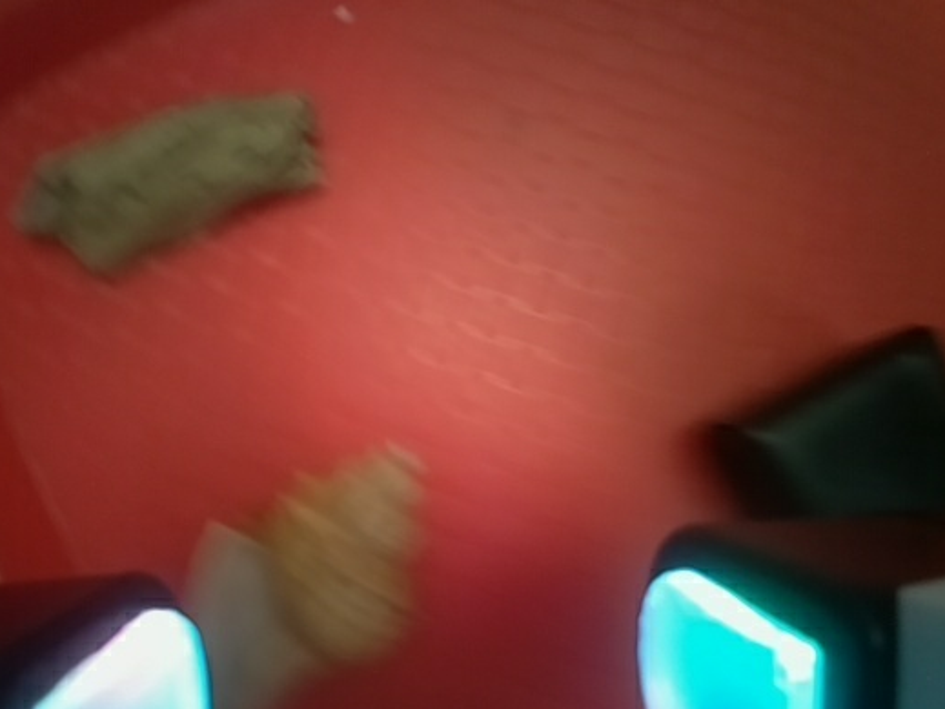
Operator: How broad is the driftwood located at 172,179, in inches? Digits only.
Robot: 0.9
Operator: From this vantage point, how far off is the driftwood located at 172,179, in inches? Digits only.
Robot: 4.7
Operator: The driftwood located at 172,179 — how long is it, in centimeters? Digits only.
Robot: 6.7
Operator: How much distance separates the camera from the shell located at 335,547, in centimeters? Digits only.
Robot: 9.8
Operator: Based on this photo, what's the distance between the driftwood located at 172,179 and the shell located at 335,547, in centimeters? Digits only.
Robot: 8.1
